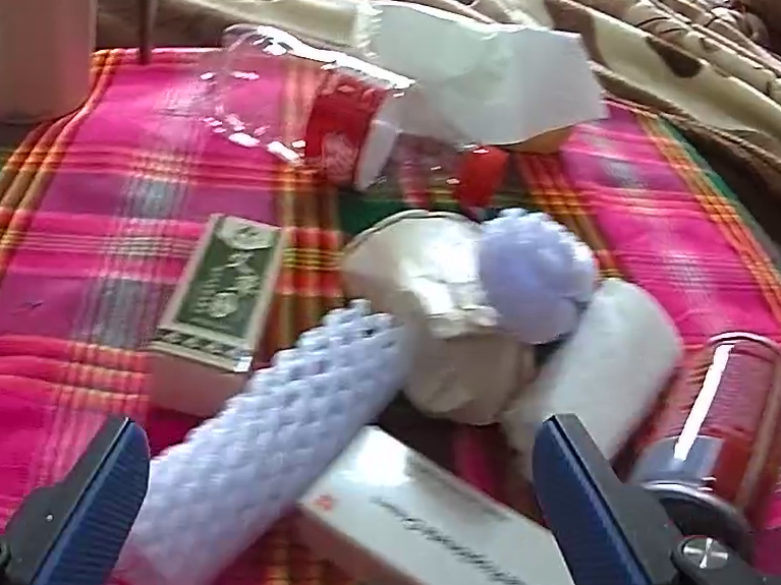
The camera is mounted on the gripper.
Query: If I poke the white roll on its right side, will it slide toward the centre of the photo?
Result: Yes
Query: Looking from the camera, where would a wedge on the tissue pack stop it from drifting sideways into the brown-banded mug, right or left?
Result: Left
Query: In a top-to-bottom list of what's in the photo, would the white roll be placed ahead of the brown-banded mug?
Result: No
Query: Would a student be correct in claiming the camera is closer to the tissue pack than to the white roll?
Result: No
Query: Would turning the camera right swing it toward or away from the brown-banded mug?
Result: Away from
